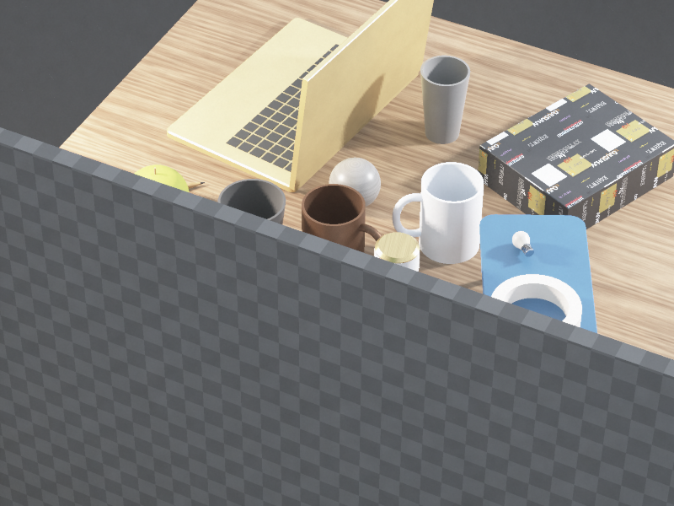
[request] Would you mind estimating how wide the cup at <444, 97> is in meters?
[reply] 0.05 m
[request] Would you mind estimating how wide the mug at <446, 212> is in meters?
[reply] 0.11 m
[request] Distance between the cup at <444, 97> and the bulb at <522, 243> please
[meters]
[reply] 0.32 m
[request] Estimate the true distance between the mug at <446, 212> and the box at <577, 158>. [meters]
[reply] 0.22 m
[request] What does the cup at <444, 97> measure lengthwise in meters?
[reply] 0.12 m
